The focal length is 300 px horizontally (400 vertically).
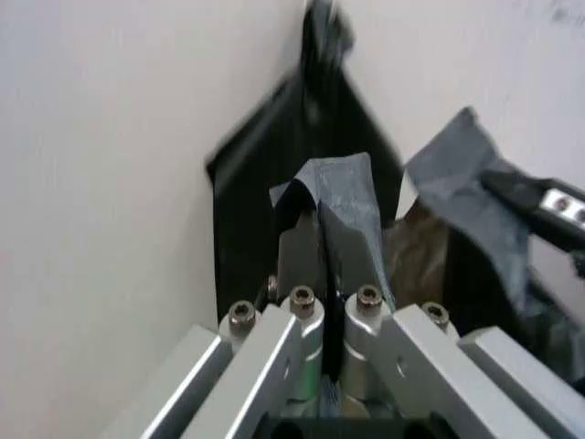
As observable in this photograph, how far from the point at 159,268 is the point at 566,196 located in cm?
43.2

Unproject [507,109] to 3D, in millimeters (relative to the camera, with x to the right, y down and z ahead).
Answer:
(438, -173, 601)

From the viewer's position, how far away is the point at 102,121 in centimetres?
32.8

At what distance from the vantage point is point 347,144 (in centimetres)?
43.6

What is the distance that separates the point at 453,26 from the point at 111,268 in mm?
584

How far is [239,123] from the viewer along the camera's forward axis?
39.3 cm

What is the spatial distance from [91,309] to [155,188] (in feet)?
0.510

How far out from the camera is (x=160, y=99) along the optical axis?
34.5cm

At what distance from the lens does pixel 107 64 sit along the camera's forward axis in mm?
312

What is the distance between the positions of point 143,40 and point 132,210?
154mm

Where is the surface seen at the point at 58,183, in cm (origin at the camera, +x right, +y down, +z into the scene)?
(-26.6, -3.3, 33.0)

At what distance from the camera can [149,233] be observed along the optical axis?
39.2 centimetres

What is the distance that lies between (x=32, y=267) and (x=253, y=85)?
315 millimetres

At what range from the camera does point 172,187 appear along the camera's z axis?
0.385m

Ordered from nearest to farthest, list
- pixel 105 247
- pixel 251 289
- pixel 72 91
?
1. pixel 72 91
2. pixel 105 247
3. pixel 251 289

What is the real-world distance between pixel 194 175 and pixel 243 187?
68mm

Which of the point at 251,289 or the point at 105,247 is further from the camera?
the point at 251,289

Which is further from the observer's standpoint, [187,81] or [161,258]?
[161,258]

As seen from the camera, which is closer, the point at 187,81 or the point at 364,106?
the point at 187,81

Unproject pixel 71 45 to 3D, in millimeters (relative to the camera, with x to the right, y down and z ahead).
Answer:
(-224, -135, 295)

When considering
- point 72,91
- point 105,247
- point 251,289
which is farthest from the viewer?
point 251,289

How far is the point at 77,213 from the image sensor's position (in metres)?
0.349

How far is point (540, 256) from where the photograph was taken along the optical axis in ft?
2.008
